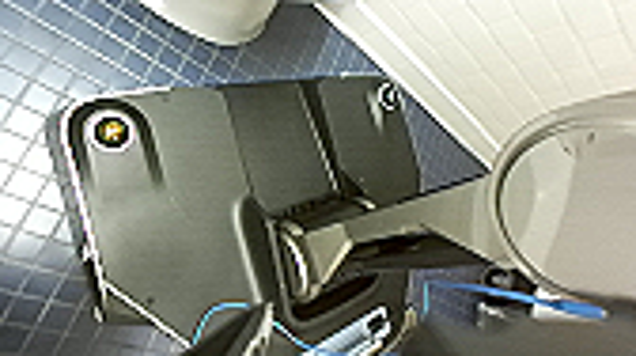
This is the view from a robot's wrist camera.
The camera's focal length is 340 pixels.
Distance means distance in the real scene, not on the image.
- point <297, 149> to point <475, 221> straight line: 403 mm
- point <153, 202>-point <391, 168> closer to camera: Point <153, 202>
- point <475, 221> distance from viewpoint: 292 mm
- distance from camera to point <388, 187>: 715 mm
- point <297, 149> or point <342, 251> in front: Point <342, 251>
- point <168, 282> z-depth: 464 mm
